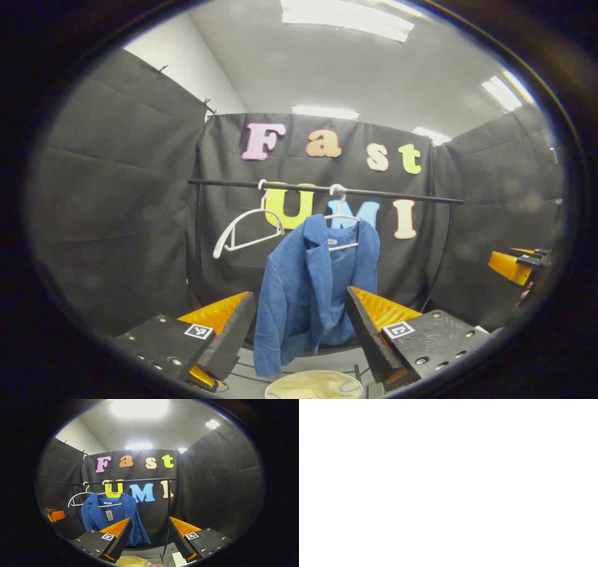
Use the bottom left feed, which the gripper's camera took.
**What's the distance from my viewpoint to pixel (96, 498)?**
Somewhere near 13.3 inches.

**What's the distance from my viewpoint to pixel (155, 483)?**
Somewhere near 42.4 inches.

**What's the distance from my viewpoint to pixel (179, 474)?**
Somewhere near 44.2 inches.

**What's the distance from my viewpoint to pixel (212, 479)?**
Somewhere near 22.6 inches.

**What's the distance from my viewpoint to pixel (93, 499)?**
Somewhere near 12.7 inches.

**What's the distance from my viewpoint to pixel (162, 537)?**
Somewhere near 35.7 inches.

